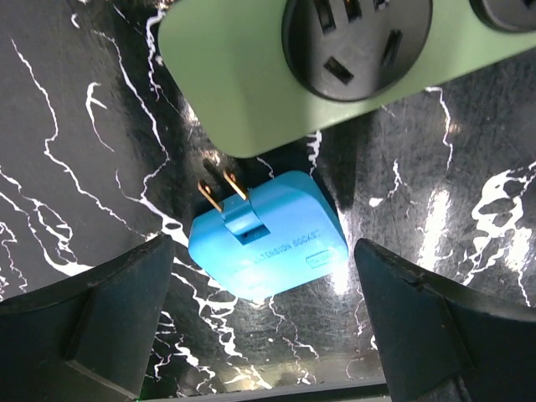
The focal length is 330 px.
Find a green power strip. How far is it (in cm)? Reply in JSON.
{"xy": [220, 45], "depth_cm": 8.1}
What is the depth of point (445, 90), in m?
0.121
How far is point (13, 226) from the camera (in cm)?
15.5
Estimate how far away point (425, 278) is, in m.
0.096
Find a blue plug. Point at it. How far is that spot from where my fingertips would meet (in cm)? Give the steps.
Where the fingertips would meet: at (265, 246), depth ≈ 14.9 cm
Blue plug: at (274, 238), depth ≈ 14.2 cm
Ahead = object depth - fingertip depth = 14.2 - 14.9 = -0.7 cm
Right of the fingertips ≈ 0.4 cm
Down from the fingertips ≈ -0.4 cm
Total distance = √(ahead² + right² + down²) = √((-0.7)² + 0.4² + (-0.4)²) = 0.9 cm
